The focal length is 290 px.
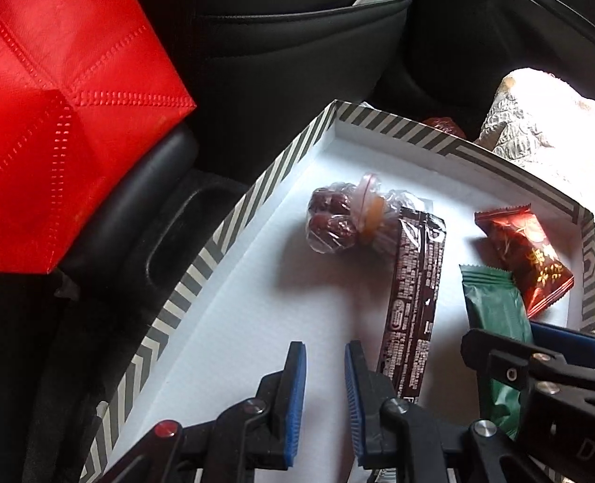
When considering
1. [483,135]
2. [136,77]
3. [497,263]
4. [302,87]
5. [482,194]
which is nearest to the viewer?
[136,77]

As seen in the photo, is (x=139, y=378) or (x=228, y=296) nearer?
(x=139, y=378)

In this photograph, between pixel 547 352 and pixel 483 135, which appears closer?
pixel 547 352

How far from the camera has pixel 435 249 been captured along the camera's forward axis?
0.131m

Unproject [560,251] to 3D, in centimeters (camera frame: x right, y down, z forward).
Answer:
(19.9, 0.1, 15.3)

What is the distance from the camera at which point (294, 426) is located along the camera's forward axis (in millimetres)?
71

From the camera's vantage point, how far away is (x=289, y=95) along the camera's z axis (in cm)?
21.3

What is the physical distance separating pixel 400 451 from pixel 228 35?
0.698 feet

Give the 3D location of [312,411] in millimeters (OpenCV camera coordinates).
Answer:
(6, 86, 129)

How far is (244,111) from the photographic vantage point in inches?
7.77

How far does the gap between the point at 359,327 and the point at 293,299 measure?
0.040 meters

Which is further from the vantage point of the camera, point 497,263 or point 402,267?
point 497,263

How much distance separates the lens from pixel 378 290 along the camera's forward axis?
16.0 centimetres

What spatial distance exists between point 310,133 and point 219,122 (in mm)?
67

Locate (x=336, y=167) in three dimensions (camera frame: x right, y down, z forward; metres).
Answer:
(0.029, -0.056, 0.211)

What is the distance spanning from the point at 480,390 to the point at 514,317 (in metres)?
0.041

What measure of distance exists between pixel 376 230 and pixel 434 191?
0.080m

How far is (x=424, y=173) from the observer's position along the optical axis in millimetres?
202

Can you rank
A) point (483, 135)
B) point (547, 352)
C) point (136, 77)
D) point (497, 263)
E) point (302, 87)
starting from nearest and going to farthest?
point (547, 352) < point (136, 77) < point (497, 263) < point (302, 87) < point (483, 135)

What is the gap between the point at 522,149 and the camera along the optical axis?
0.768 feet

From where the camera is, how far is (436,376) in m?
0.129

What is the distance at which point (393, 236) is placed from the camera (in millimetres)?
144

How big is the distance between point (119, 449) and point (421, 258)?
0.201 m
